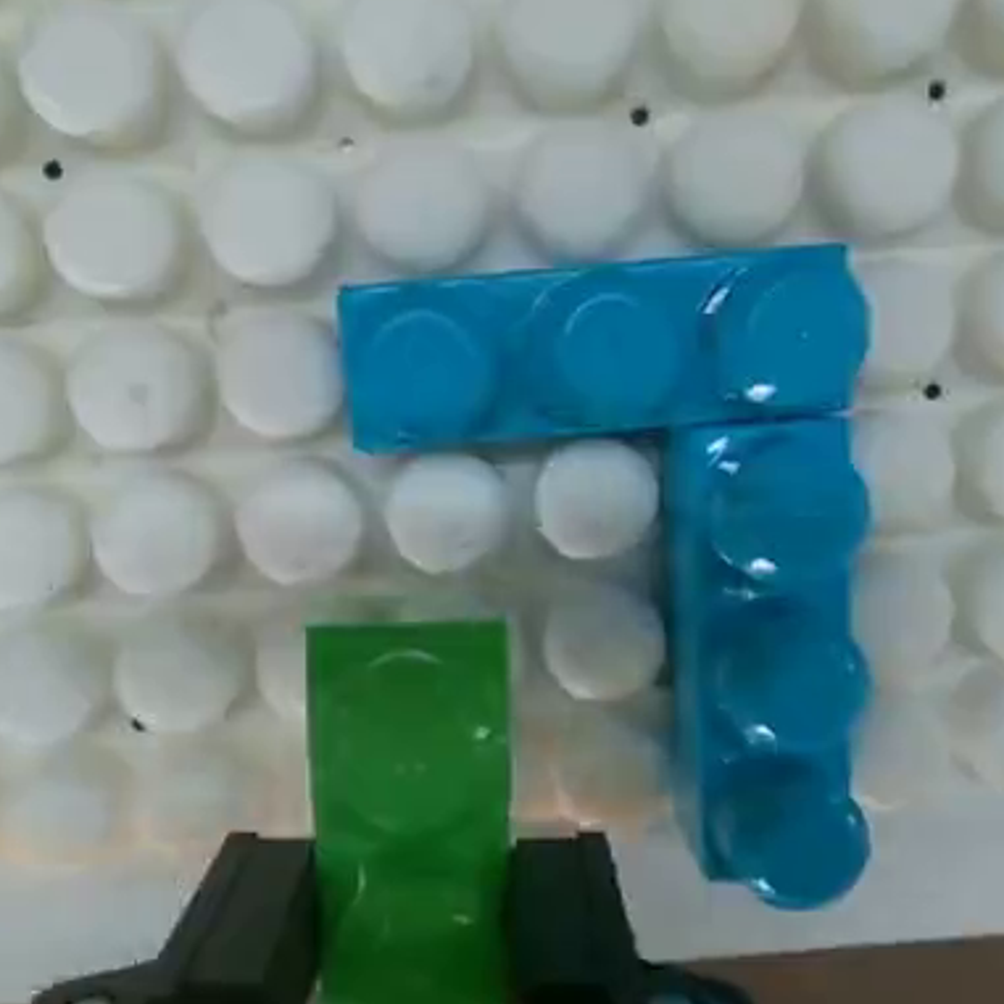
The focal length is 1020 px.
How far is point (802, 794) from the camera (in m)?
0.196
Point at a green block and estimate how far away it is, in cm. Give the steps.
Location: (404, 828)
Edge pixels: (311, 842), (511, 837)
Apparent span = √((511 - 311)² + (842 - 837)²) = 200 px
Actual span ≈ 2.6 cm
Depth = focal length × actual span / apparent span = 1020 × 2.6 / 200 = 13.3 cm
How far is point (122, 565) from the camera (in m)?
0.219
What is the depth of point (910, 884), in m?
0.259
